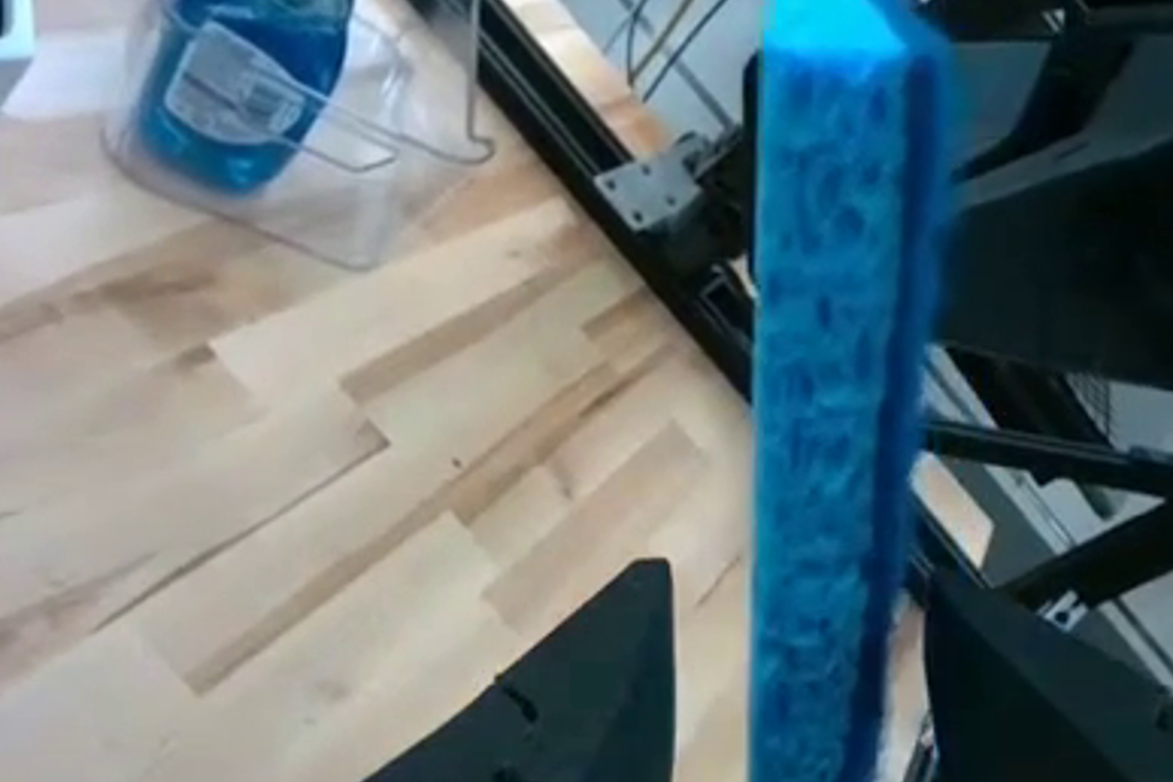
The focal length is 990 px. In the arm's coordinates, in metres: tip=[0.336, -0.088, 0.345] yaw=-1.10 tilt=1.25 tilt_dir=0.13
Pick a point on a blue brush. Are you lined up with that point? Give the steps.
Blue brush: at (853, 147)
Going straight down, the gripper lands at: (814, 612)
Gap right in the image ≈ -0.031 m (measured parallel to the ground, though from here the point appears right of the landing spot)
Gap up in the image ≈ 0.020 m
Image right, in the arm's axes = (cos(yaw), sin(yaw)) = (cos(-1.10), sin(-1.10)) = (0.454, -0.891)
Image up, in the arm's axes = (-sin(yaw), cos(yaw)) = (0.891, 0.454)
Move = gap right × image right + gap up × image up = -0.031 × (0.454, -0.891) + 0.020 × (0.891, 0.454) = (0.004, 0.037) m
Goal = tip + move = (0.336, -0.088) + (0.004, 0.037) = (0.340, -0.051) m
Distance to move = √(0.004² + 0.037²) = 0.037 m
Lined up (within 0.02 m)? 0.037 ≥ 0.02, so no
